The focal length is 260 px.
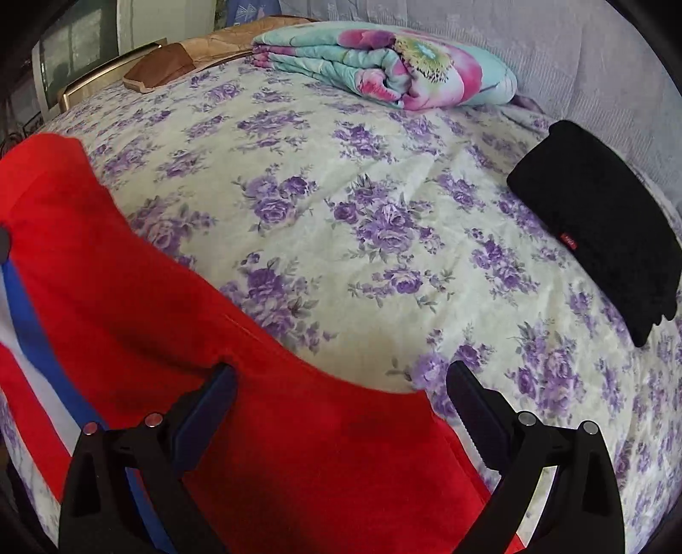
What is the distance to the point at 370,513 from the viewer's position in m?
0.071

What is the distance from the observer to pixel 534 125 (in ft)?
1.128

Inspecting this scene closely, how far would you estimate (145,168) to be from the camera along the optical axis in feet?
0.544

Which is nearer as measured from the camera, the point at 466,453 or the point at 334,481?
the point at 334,481

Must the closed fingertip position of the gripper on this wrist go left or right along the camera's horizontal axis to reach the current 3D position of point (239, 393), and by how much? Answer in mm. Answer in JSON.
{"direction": "left", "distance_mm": 43}

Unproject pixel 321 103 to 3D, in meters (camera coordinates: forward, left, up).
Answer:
(0.244, 0.025, 0.214)

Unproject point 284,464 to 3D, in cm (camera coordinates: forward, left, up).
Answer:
(8.1, 2.2, -6.5)

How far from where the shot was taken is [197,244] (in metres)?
0.134

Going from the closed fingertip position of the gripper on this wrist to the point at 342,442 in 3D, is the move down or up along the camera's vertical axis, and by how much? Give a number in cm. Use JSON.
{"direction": "down", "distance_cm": 2.2}

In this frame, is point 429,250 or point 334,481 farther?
point 429,250

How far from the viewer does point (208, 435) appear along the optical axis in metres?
0.073

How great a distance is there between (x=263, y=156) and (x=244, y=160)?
0.048 feet

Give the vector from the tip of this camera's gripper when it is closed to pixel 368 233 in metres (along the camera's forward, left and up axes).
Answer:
(0.033, -0.015, 0.072)

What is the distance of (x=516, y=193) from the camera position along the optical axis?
0.215 m

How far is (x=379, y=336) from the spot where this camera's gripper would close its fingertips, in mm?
22

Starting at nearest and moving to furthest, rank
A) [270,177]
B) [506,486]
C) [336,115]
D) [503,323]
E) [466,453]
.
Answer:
1. [506,486]
2. [466,453]
3. [503,323]
4. [270,177]
5. [336,115]

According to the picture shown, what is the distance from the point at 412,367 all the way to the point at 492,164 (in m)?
0.267

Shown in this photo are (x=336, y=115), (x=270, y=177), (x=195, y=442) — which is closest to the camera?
(x=195, y=442)

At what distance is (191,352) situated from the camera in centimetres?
9.5

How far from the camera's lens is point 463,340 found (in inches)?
5.31

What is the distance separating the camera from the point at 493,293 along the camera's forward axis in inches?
6.09

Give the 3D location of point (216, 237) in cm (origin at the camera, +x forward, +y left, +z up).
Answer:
(14.0, 7.4, 3.2)

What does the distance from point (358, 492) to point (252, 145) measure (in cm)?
23.5

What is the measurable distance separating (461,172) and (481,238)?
8.8 centimetres

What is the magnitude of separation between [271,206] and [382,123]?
0.161 metres

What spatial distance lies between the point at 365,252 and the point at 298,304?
0.169 ft

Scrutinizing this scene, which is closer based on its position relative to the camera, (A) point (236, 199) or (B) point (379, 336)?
(B) point (379, 336)
